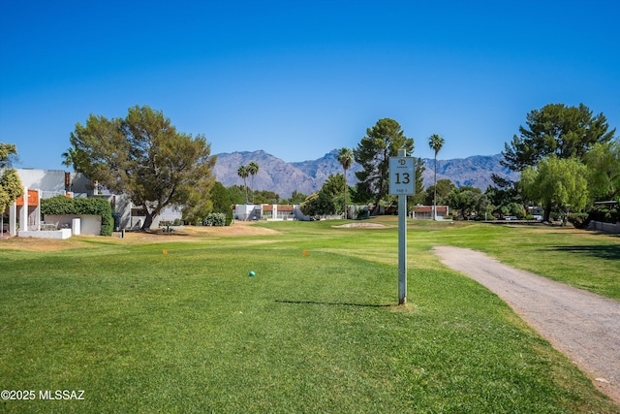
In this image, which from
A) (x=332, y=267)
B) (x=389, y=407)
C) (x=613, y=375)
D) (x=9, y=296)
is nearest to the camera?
(x=389, y=407)

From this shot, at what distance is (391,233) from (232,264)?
44010mm

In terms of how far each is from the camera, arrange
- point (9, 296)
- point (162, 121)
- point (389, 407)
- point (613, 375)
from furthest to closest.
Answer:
point (162, 121), point (9, 296), point (613, 375), point (389, 407)

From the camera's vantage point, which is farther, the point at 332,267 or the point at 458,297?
the point at 332,267

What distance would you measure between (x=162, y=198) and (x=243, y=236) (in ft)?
35.2

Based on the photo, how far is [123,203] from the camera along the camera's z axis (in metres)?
60.8

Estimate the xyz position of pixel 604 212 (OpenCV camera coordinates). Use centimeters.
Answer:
(2982, 59, 4666)

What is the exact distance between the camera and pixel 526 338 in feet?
25.8

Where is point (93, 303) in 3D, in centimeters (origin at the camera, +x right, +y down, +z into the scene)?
(-442, 198, 943)

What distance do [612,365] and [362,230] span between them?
61.6 metres

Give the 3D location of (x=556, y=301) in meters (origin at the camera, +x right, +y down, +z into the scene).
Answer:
(6.25, 2.38, 11.70)

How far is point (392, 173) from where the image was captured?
9.67 m

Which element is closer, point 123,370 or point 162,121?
point 123,370

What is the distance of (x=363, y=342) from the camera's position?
286 inches

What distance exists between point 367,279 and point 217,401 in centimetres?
926

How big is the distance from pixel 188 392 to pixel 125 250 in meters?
23.9

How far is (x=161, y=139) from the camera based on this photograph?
52.2m

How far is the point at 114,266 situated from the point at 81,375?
35.0 ft

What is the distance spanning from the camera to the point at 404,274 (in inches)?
392

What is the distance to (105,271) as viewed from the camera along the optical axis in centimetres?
1420

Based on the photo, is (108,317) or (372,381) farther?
(108,317)

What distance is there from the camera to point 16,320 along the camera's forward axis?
8.06 metres

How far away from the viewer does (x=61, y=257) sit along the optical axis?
19.9 m
